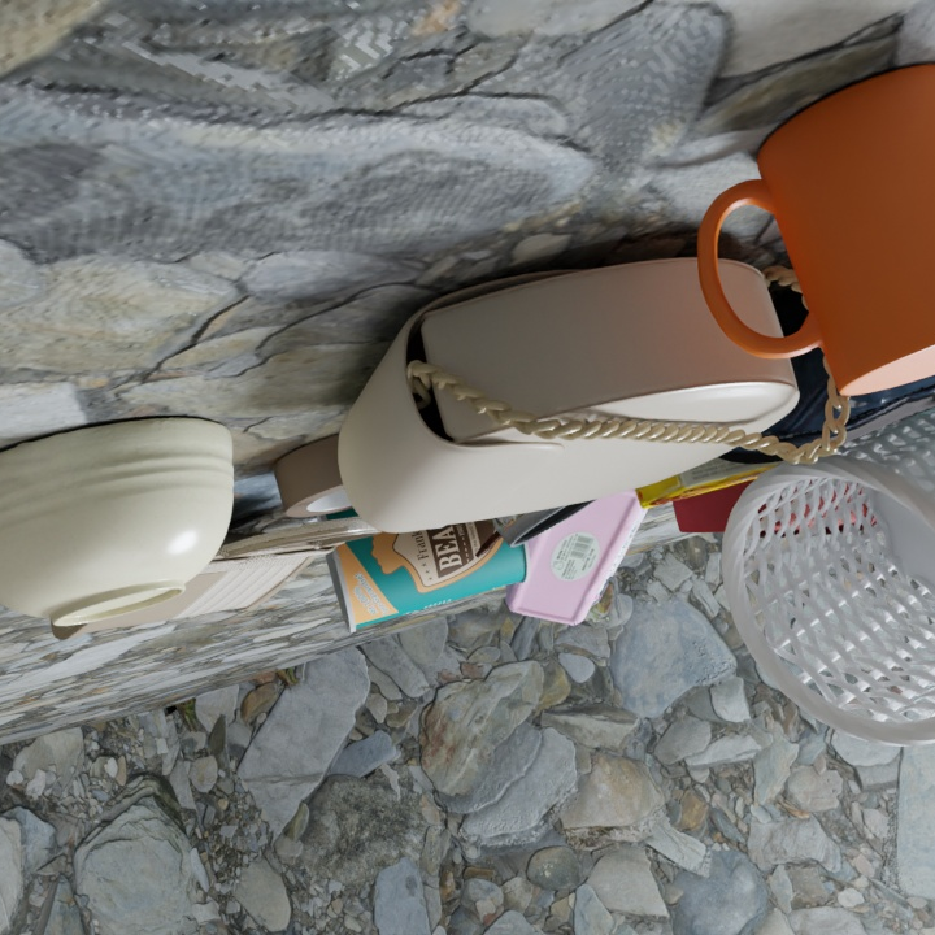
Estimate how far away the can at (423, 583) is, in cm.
93.2
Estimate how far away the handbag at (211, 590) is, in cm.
78.9
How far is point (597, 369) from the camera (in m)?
0.537
